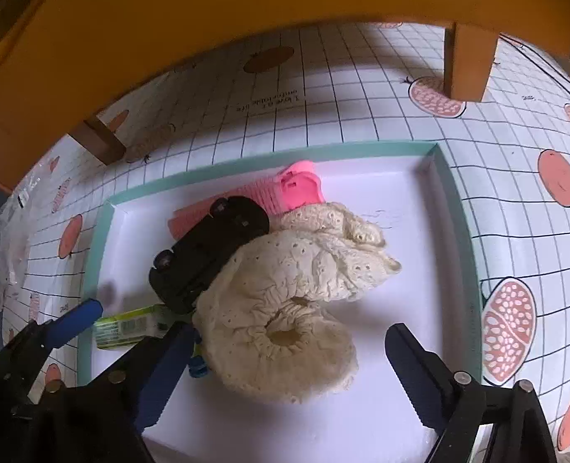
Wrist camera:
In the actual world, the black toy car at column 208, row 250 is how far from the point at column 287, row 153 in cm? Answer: 8.4cm
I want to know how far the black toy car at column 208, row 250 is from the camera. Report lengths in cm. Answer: 12.9cm
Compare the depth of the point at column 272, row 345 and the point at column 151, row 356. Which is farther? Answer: the point at column 272, row 345
